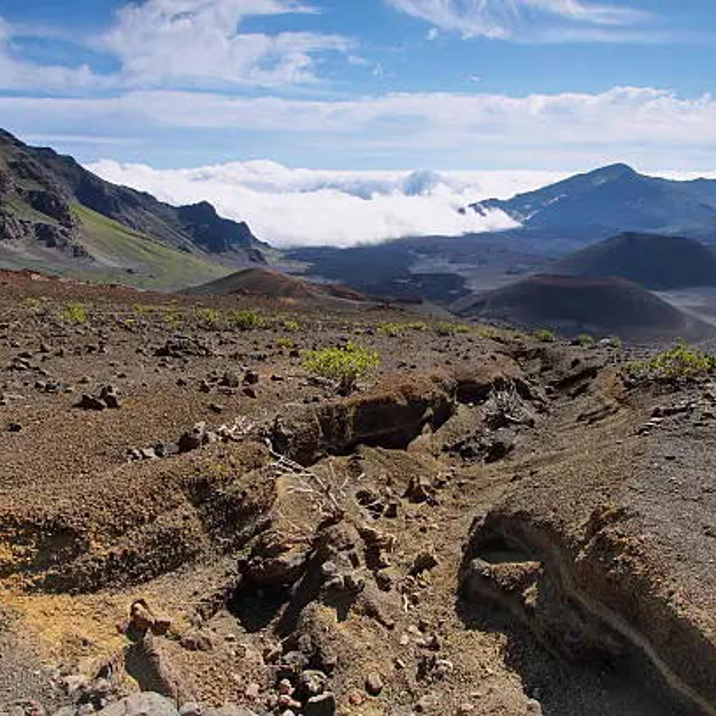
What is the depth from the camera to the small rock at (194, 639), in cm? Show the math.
Opposite edges: (179, 640), (213, 641)
Physical size across the view ≈ 34.2 cm
Size in pixels = √((213 - 179)² + (641 - 640)²) = 34 px
Focal length ≈ 700 px
Distance = focal length × physical size / size in pixels = 700 × 34.2 / 34 = 704.1 cm
